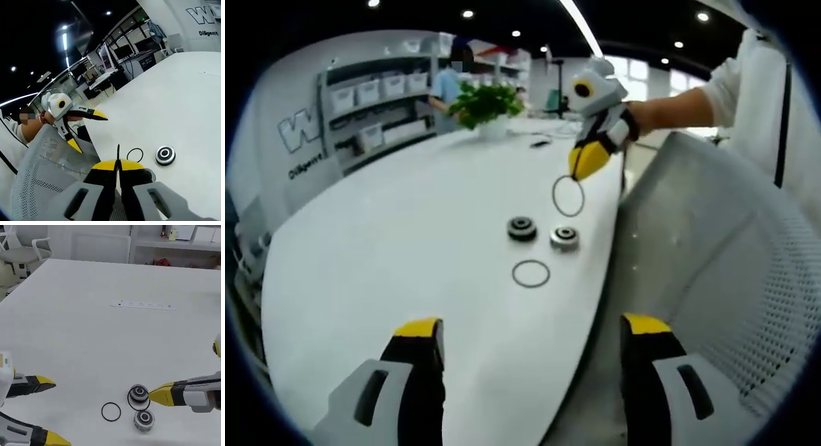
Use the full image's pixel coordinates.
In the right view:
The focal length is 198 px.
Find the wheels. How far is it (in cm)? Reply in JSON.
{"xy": [521, 227], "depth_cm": 27.5}
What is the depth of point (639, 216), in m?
0.306
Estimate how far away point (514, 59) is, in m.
3.011
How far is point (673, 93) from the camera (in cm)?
300.2
